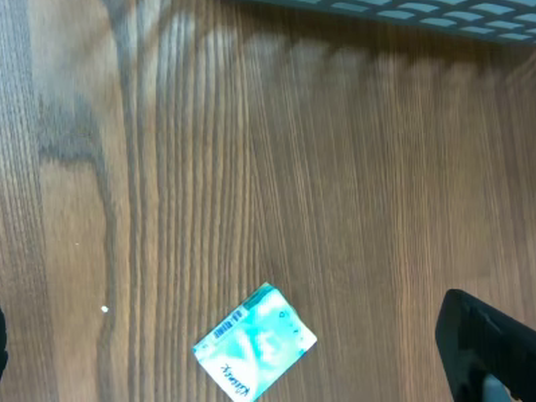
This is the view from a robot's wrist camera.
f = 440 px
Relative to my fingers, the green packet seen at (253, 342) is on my right.
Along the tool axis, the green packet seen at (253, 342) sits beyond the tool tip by 15 centimetres.
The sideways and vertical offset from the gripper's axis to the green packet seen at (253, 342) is 2 centimetres to the right and 18 centimetres down.
